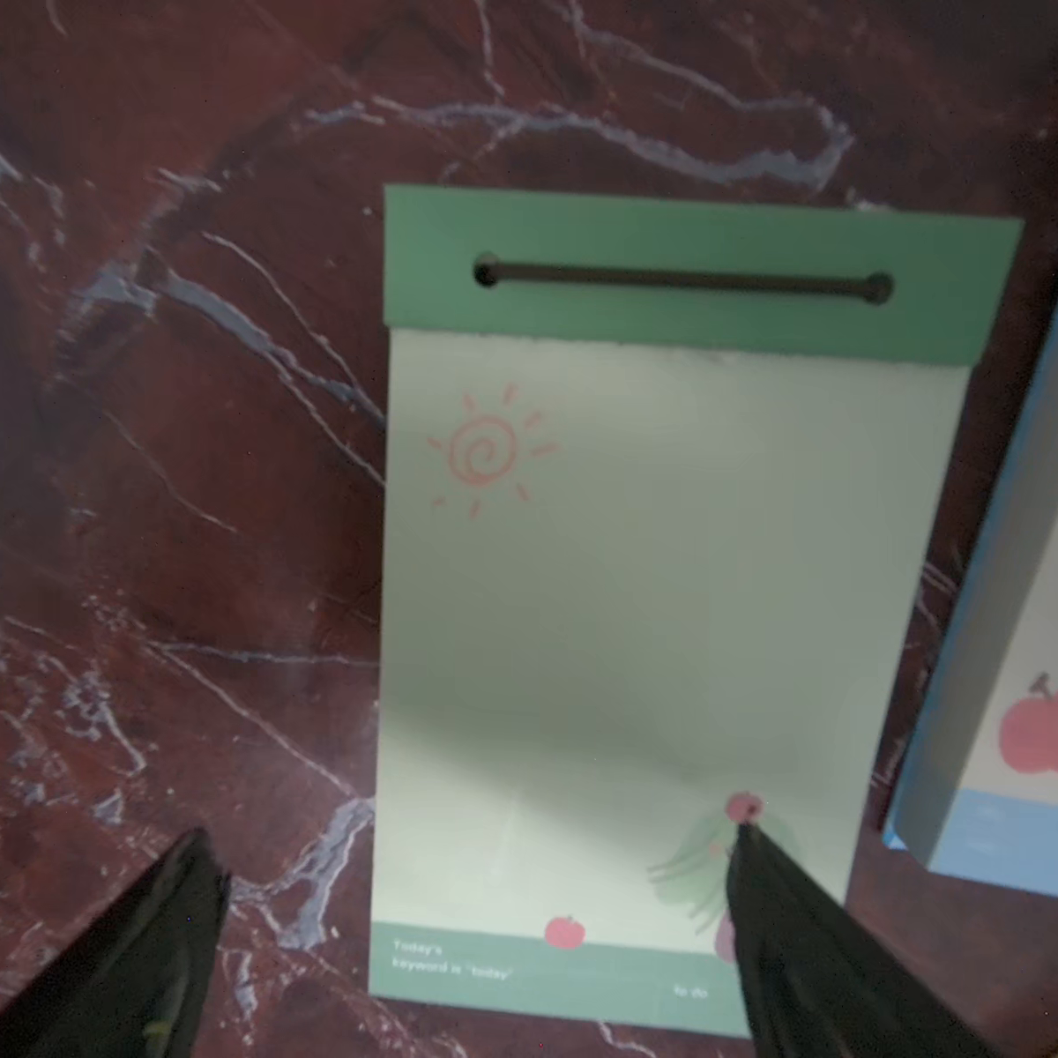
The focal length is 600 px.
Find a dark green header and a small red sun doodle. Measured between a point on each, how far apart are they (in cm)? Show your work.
Dark green header: at (944, 258), depth ≈ 8.8 cm
Small red sun doodle: at (486, 450), depth ≈ 9.9 cm
Gap in the image plane ≈ 7.2 cm
Depth gap = 9.9 - 8.8 = 1.1 cm
Distance = sqrt(gap in the image plane^2 + depth gap^2) = sqrt(7.2^2 + 1.1^2) = 7.3 cm
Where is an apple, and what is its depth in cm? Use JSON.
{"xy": [1050, 740], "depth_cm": 10.8}
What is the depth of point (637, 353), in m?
0.093
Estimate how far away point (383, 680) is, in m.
0.110
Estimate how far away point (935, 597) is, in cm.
11.8
